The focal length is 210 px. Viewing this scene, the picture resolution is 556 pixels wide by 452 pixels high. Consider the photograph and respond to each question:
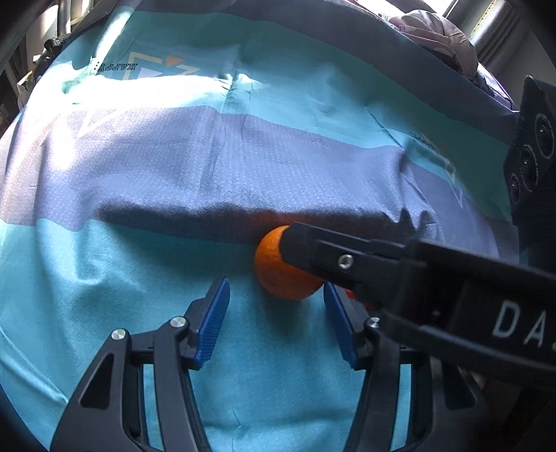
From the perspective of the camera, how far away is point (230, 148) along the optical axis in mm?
170

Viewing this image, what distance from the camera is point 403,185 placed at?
8.37 inches

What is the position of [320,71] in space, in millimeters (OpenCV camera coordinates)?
(71, -262, 284)

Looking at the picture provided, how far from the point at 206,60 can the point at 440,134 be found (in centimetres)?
53.8

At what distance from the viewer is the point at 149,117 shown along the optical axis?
17.1 centimetres

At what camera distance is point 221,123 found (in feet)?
0.624

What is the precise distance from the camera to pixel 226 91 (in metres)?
0.222

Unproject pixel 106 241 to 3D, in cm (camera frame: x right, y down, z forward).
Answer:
(-10.0, 0.8, 9.4)

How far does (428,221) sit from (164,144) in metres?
0.260

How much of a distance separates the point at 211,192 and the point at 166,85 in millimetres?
207

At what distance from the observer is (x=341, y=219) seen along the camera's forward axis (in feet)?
0.482

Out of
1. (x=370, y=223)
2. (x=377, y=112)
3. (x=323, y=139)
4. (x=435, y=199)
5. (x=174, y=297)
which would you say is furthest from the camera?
(x=377, y=112)

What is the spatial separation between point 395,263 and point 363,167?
0.192m

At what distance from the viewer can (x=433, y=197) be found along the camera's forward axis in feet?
0.841

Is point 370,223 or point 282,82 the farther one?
point 282,82

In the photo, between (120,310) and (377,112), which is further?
(377,112)

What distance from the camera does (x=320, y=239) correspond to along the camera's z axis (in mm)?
80

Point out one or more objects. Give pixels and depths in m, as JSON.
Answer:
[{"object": "orange", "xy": [274, 271], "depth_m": 0.113}]
